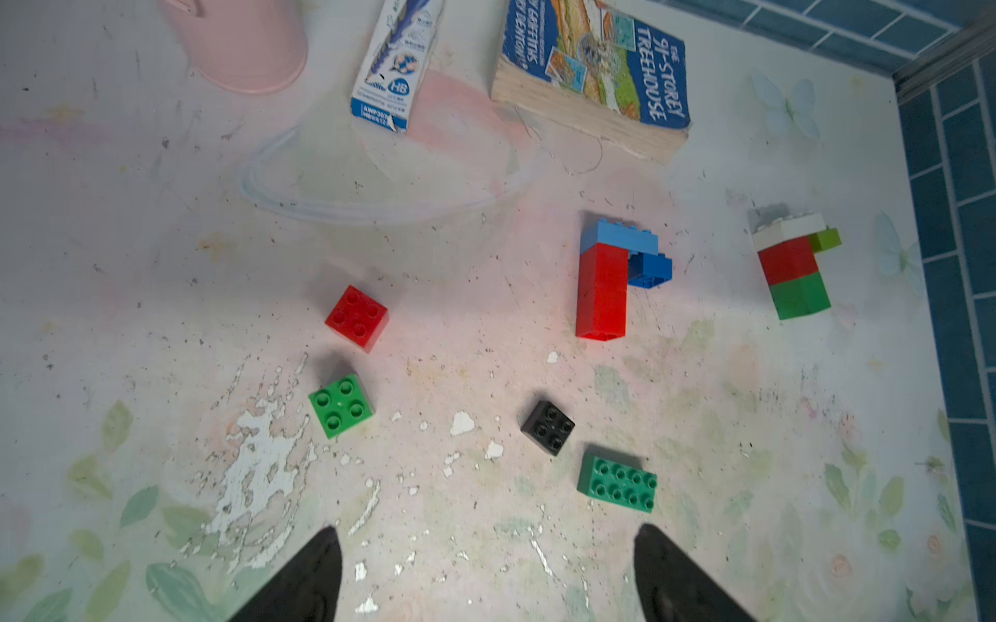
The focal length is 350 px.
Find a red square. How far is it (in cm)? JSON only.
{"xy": [356, 317], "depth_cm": 24.9}
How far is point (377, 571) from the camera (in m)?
0.263
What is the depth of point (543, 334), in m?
0.321
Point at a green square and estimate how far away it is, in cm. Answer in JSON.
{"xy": [341, 405], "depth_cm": 23.9}
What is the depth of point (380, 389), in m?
0.282
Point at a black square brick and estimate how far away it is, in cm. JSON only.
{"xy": [548, 426], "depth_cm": 29.1}
